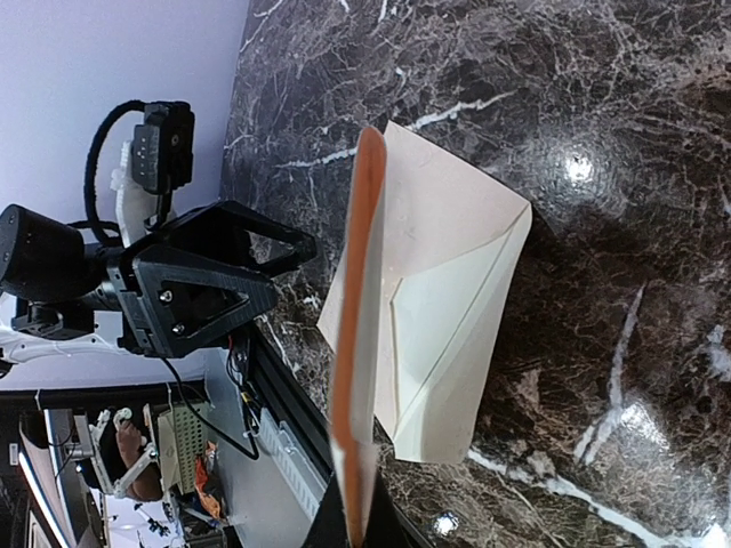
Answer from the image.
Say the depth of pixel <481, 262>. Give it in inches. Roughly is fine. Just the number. 7
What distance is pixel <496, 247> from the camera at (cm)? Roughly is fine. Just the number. 16
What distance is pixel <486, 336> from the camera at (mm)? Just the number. 166
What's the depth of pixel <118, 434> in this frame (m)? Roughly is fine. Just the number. 1.13
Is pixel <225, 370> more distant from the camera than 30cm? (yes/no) yes
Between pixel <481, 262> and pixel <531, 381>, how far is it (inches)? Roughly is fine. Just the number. 2
